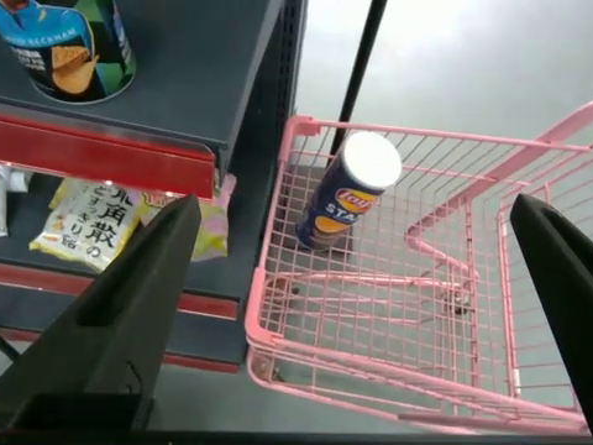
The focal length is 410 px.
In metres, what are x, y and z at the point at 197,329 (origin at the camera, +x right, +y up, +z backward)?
(-0.245, -0.266, -1.024)

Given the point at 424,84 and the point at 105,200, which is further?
the point at 424,84

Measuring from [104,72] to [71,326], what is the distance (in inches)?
9.22

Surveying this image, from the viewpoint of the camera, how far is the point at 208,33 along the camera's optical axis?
0.319 metres

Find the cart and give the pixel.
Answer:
(445, 137)

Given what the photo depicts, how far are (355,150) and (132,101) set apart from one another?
0.755ft

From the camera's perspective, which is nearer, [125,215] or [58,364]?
[58,364]

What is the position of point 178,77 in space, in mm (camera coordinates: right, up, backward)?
(-85, 104, -299)

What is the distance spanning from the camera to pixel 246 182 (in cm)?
74.6

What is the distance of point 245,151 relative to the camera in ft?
2.506

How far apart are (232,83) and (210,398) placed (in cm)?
95.6

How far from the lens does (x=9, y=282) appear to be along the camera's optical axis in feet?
2.234

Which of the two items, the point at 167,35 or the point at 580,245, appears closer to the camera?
the point at 580,245

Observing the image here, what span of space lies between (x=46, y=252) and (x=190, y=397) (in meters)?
0.578

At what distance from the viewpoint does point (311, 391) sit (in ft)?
3.377

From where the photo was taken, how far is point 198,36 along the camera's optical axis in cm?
31.7

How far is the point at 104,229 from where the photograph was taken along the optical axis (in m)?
0.665

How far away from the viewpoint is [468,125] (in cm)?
159.4

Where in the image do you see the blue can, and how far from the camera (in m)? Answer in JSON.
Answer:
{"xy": [349, 192], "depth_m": 0.457}
